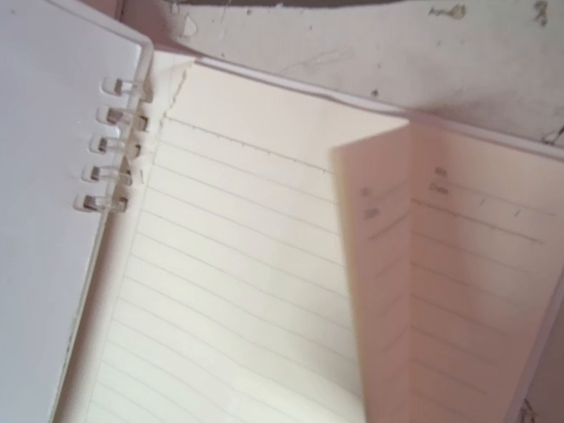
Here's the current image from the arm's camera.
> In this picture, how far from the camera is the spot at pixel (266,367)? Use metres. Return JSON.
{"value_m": 0.134}
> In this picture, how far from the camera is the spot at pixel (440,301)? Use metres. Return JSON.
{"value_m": 0.117}
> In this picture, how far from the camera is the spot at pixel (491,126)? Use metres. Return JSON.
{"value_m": 0.115}
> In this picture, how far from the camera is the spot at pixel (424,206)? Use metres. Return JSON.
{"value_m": 0.120}
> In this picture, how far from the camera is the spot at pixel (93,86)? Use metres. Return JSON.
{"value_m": 0.134}
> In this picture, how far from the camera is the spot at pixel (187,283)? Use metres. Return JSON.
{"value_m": 0.149}
